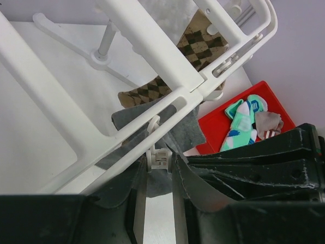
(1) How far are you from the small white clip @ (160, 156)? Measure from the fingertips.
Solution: Roughly 0.2 inches.
